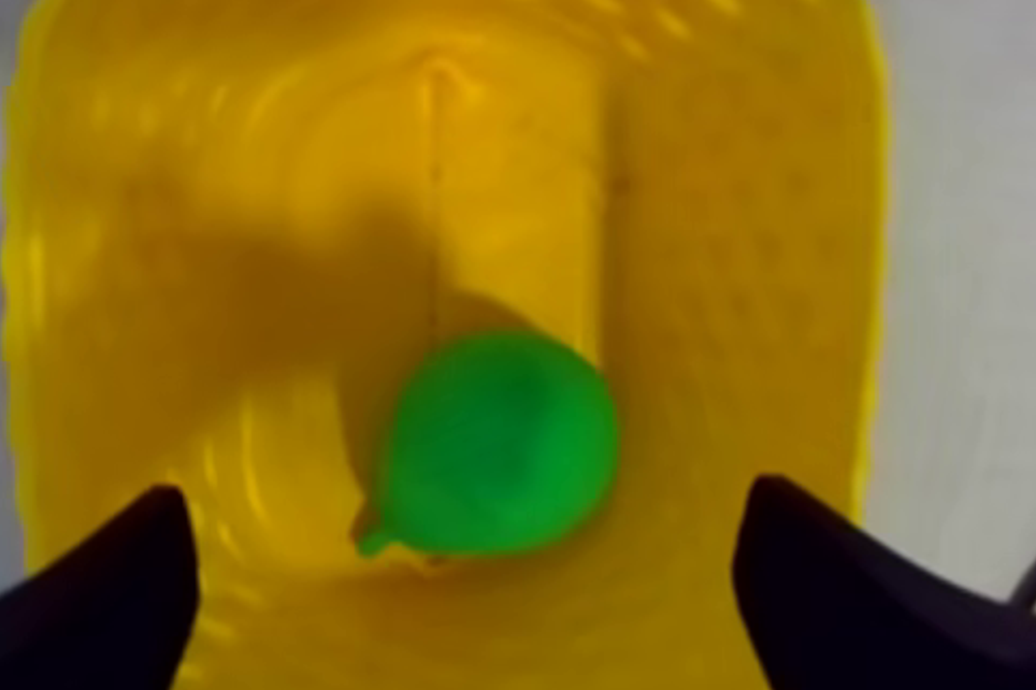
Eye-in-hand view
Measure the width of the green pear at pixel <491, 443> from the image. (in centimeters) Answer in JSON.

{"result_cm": 7.8}

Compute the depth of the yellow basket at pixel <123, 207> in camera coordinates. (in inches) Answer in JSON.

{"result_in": 7.9}

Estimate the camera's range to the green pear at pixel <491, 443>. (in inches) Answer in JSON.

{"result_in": 10.5}

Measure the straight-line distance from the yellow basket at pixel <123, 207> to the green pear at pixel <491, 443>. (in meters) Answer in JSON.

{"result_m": 0.135}

